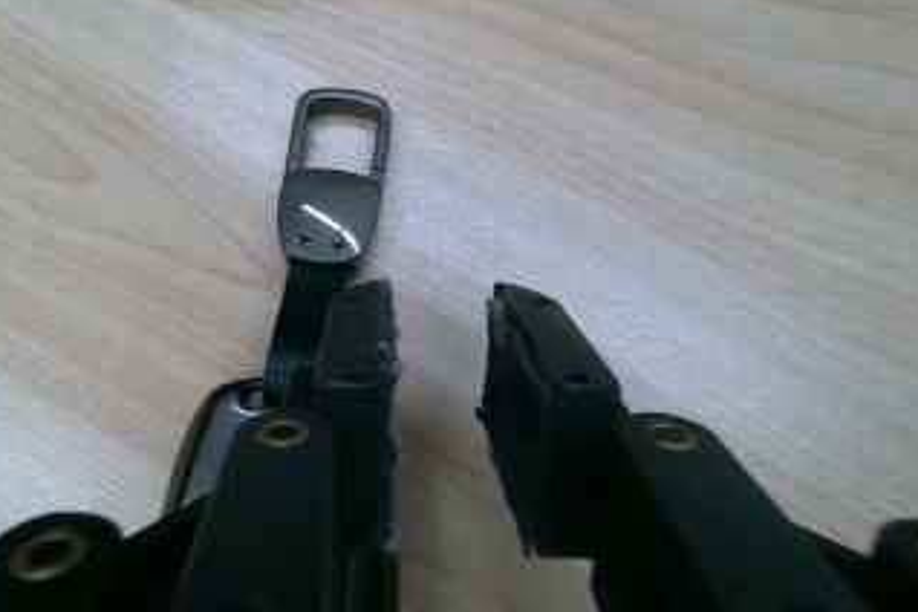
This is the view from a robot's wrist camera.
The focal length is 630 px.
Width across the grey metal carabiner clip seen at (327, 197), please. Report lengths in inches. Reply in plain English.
The width across the grey metal carabiner clip seen at (327, 197) works out to 0.7 in.

